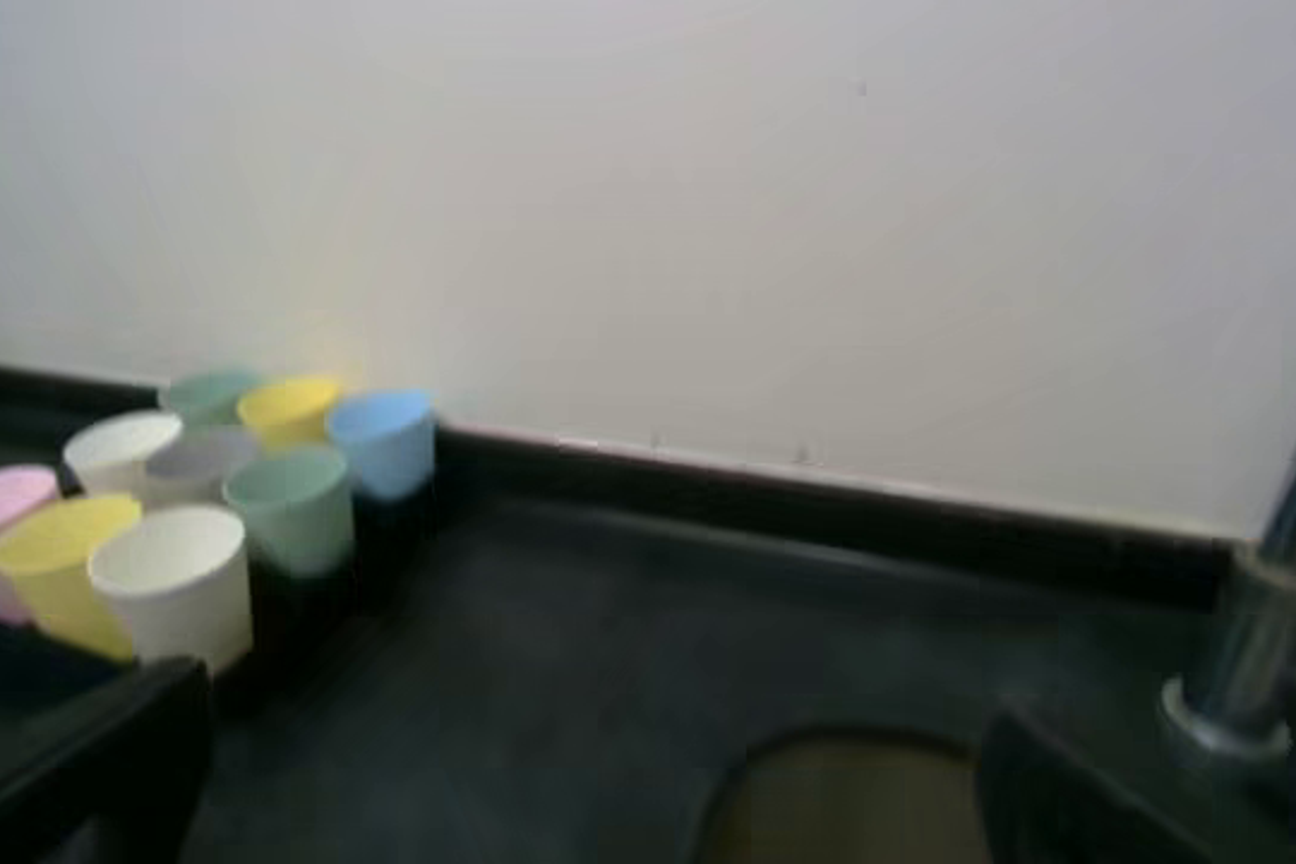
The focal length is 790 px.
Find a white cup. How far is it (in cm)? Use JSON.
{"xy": [169, 567], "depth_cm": 43.8}
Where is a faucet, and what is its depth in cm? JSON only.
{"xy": [1225, 704], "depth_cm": 36.6}
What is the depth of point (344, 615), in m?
0.489
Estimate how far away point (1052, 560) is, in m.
0.462
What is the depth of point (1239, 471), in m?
0.420
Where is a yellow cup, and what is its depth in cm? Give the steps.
Location: (39, 553)
Edges: (58, 637), (68, 501)
Size in pixels = √((68 - 58)² + (637 - 501)²) = 136 px
Physical size ≈ 8.2 cm
Depth = focal length · physical size / size in pixels = 790 · 8.2 / 136 = 47.6 cm
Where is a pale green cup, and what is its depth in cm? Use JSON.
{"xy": [286, 529], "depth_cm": 46.3}
